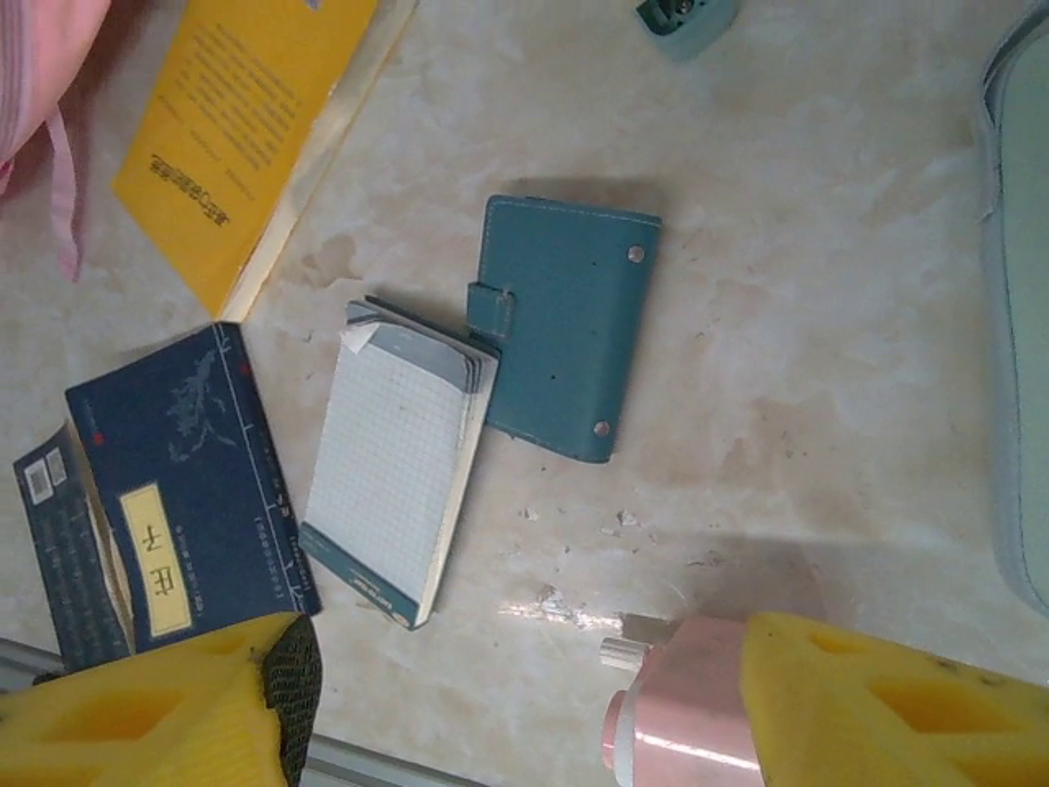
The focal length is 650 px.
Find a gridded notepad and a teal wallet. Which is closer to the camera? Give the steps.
Gridded notepad: at (394, 459), depth ≈ 32.6 cm
Teal wallet: at (566, 320), depth ≈ 27.3 cm
Compare the depths: 27.3 < 32.6
Answer: teal wallet
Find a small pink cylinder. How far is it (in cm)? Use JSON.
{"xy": [681, 714], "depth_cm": 20.1}
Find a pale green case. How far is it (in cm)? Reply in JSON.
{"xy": [1025, 328], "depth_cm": 18.6}
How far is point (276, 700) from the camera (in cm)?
8.0
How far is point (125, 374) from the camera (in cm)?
41.0
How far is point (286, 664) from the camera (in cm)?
8.3
